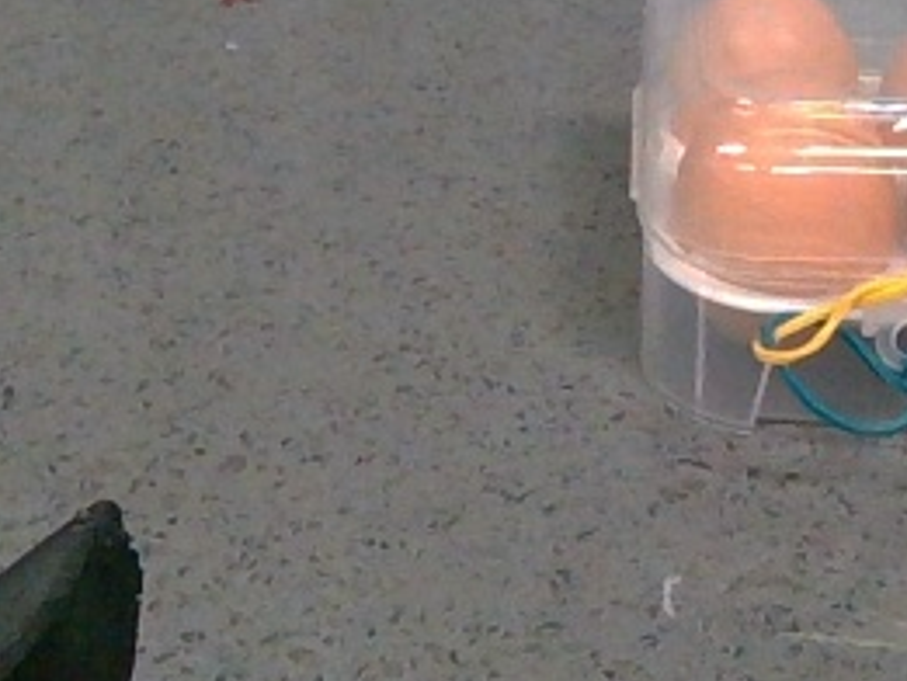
**Is the gripper opening of 2 cm too narrow to fit around the brown egg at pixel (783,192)? Yes or no?**
Yes.

**Would the brown egg need to be nudged right or left to be horizontally centred in the image?**
Left.

